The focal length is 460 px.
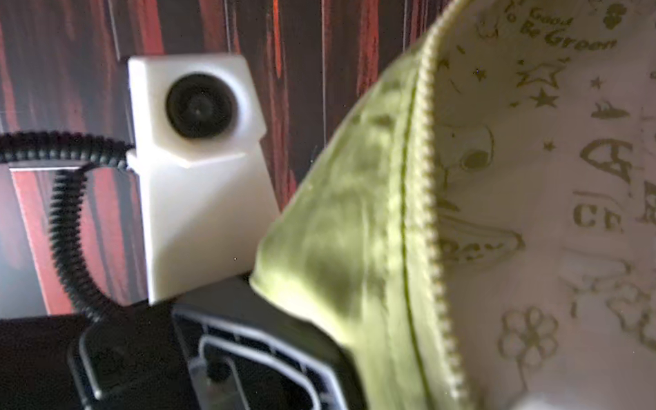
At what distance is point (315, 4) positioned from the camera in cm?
63.3

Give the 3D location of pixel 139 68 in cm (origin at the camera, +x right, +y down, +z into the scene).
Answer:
(-5.2, -3.8, 16.4)

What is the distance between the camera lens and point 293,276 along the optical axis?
11.9 centimetres

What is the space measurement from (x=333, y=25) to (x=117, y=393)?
559 millimetres

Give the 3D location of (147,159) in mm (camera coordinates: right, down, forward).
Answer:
(-51, -12, 166)

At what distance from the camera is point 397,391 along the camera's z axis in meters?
0.10

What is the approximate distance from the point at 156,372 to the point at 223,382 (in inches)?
0.96

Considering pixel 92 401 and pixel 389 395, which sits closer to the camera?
pixel 389 395

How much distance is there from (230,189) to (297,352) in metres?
0.08

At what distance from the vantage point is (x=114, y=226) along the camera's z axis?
67.4 centimetres

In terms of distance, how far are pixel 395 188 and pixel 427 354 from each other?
35mm

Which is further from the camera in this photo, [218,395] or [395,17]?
[395,17]

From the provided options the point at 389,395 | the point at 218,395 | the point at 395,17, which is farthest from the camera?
the point at 395,17

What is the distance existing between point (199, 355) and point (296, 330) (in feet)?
0.16

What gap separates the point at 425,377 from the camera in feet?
0.30

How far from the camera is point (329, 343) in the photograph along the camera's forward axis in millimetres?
109

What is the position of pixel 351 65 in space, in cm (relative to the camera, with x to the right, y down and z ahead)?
(4.0, -18.0, 66.4)

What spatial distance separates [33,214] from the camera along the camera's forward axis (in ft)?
2.15

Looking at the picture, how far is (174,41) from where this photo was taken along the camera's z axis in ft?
2.04

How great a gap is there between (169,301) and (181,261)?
0.01 m

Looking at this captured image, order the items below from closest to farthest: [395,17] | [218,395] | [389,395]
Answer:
1. [389,395]
2. [218,395]
3. [395,17]

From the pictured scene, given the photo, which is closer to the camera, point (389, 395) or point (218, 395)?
point (389, 395)

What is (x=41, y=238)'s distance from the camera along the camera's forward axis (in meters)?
0.66
